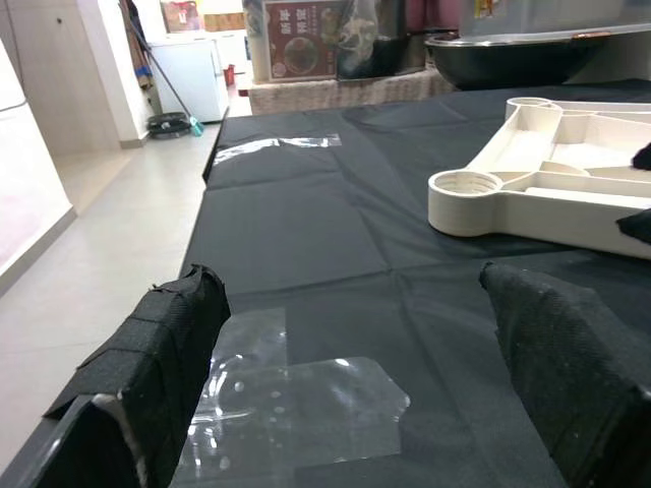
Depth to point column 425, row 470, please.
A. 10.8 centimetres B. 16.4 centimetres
B.
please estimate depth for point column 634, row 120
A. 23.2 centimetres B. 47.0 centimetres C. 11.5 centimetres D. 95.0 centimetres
B.
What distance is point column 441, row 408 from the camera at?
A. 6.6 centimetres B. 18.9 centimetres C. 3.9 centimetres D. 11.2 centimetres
B.
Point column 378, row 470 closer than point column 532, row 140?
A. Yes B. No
A.
